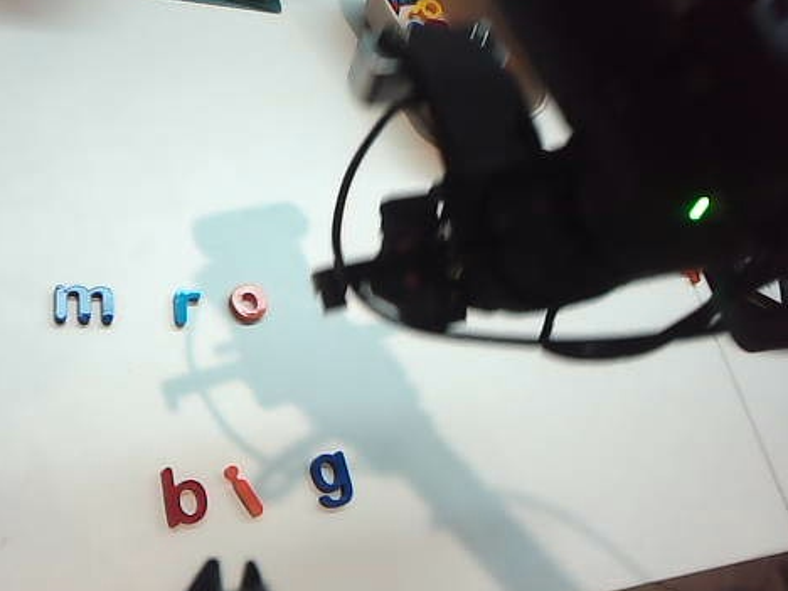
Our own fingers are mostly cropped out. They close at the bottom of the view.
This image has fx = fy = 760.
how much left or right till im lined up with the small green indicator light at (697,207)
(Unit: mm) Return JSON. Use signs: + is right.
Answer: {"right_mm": 119}
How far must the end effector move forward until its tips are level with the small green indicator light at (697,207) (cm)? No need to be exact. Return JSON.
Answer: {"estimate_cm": 14}
